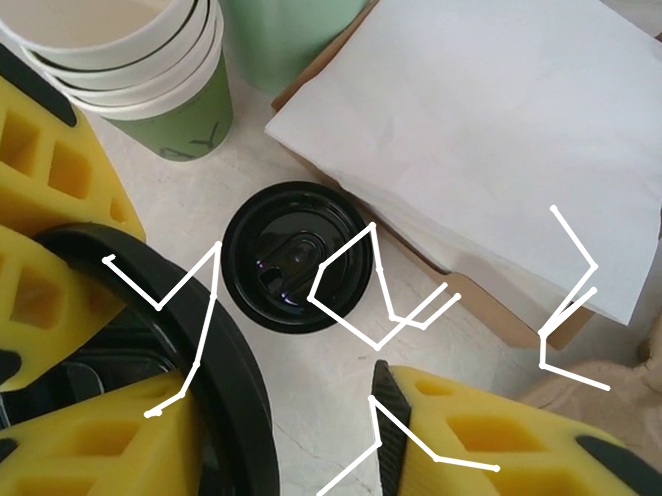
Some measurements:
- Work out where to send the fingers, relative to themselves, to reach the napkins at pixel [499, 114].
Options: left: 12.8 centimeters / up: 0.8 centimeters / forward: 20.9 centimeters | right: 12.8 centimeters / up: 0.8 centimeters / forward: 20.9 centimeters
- right: 12.8 centimeters / up: 0.8 centimeters / forward: 20.9 centimeters
